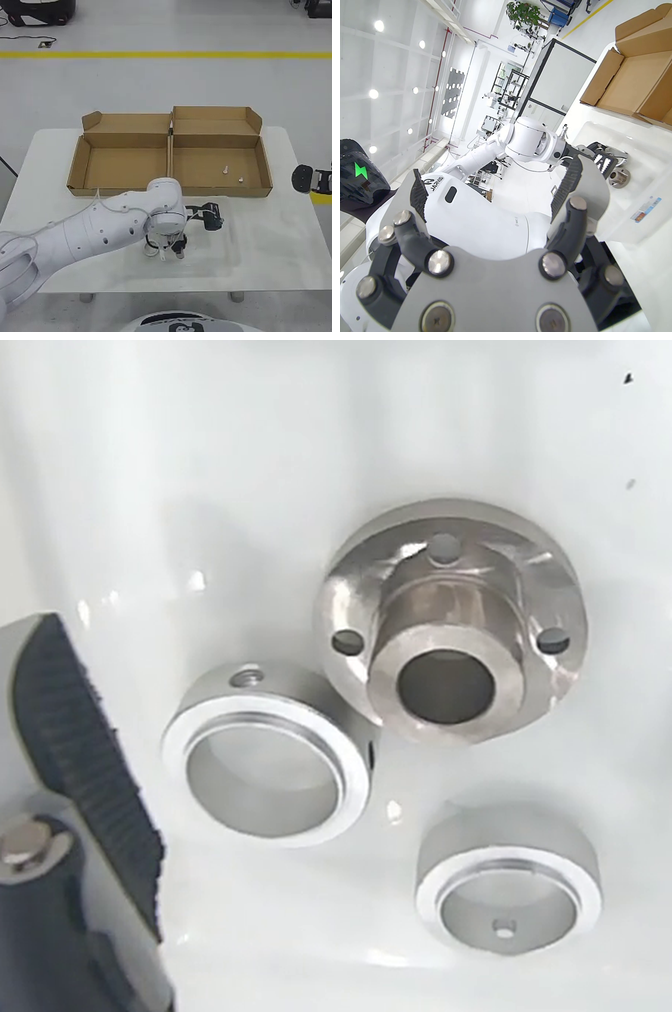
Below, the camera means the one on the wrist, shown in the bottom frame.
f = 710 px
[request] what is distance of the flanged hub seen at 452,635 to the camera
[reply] I'd estimate 0.125 metres.
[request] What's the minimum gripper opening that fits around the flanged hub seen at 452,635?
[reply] roughly 0.054 metres
